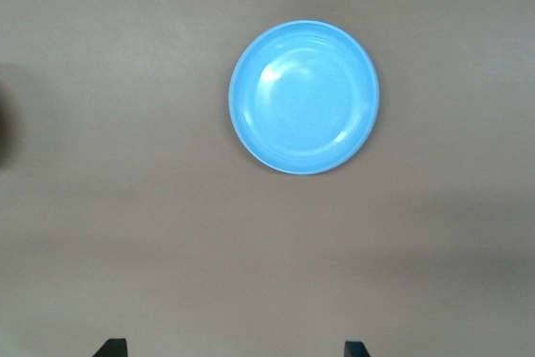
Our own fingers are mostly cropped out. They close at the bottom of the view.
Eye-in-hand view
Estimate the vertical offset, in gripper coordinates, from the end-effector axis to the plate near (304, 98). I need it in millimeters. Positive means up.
180

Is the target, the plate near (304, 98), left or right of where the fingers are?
right

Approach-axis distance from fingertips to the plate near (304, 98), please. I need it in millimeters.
370

